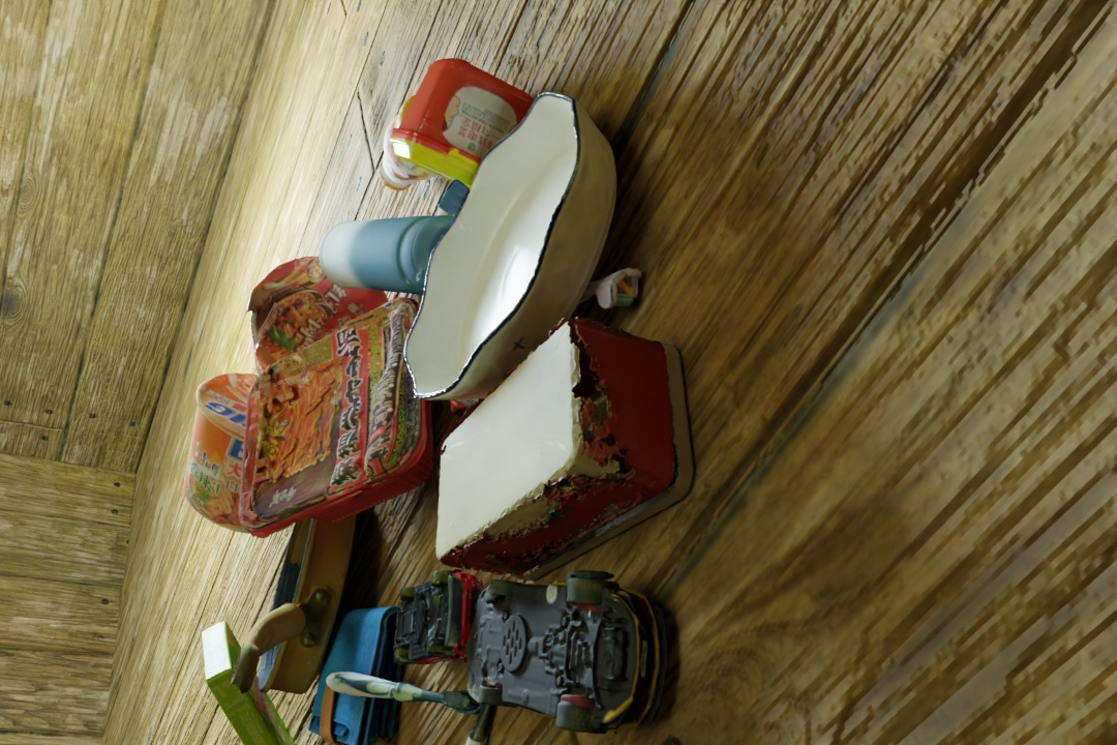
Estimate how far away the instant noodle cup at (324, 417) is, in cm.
76.2
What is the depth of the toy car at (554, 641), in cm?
47.9
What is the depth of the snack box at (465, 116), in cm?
70.2
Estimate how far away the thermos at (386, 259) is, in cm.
79.8
